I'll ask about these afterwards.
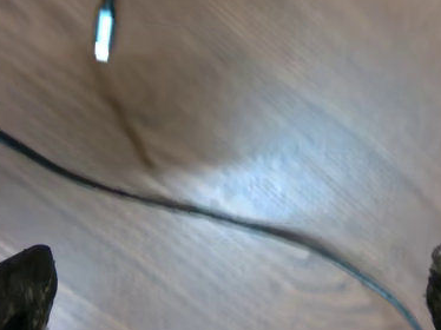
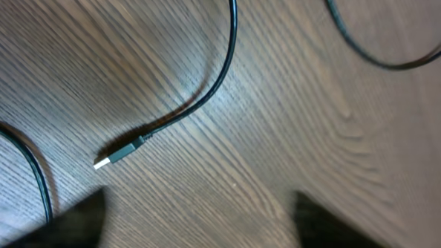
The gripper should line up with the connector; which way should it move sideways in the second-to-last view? Left.
